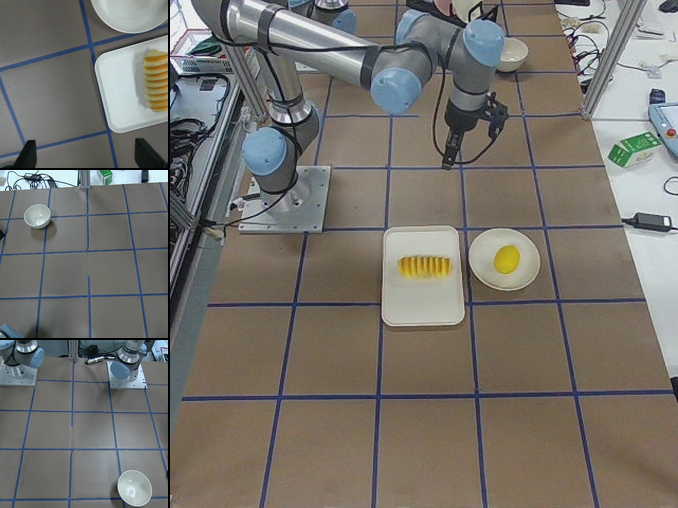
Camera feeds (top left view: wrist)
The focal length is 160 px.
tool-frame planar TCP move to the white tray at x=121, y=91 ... 0.111 meters to the right, 0.011 meters up.
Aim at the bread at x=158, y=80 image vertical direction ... Up.
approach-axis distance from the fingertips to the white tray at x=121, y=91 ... 0.256 meters.
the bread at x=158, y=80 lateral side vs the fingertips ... Right.
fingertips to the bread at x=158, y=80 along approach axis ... 0.207 meters.
